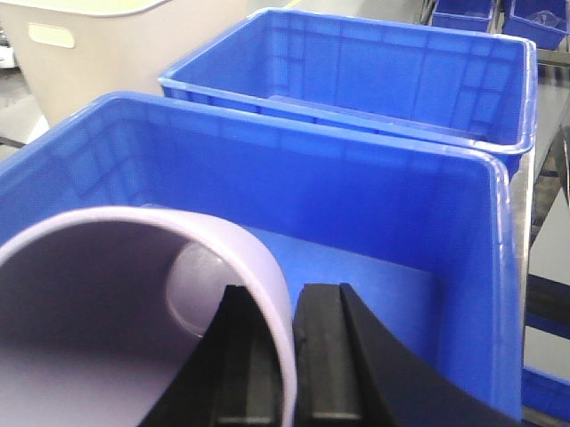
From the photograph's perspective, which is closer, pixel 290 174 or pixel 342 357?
pixel 342 357

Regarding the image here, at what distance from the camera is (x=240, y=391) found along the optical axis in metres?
0.08

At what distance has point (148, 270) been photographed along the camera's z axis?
17.1 centimetres

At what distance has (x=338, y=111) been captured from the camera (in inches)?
29.90

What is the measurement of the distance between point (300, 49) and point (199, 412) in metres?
0.73

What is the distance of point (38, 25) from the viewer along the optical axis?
21.85 inches

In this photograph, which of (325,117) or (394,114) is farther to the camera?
(394,114)

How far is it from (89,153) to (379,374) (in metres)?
0.46

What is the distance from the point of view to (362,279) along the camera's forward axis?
1.573ft

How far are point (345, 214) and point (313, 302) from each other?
37.8 centimetres

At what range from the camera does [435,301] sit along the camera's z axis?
457 millimetres

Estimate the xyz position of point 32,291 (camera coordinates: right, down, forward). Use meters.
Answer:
(-0.066, 0.024, 0.117)

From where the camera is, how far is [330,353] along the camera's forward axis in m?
0.09

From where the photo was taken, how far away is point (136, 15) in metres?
0.52

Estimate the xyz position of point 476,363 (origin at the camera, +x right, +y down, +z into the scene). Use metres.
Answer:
(0.118, 0.101, 0.270)

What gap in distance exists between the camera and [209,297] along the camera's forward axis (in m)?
0.19

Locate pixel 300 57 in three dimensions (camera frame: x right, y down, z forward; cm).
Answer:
(2.9, -24.2, 75.2)

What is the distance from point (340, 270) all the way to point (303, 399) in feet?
1.40

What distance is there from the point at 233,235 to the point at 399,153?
317mm

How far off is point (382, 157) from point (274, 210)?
0.487ft

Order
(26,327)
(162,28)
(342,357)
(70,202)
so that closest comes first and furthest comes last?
(342,357)
(26,327)
(70,202)
(162,28)

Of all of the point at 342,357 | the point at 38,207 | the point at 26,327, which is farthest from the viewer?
the point at 38,207
